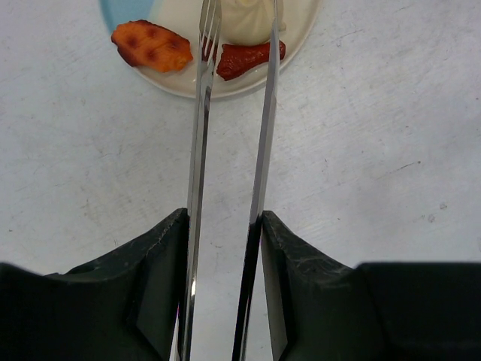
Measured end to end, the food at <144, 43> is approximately 3.0 inches.
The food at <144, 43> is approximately 1.4 inches in width.
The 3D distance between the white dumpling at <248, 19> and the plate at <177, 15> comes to 3.1 inches.
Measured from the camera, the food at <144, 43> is 10.3 inches away.
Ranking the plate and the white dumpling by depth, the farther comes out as the plate.
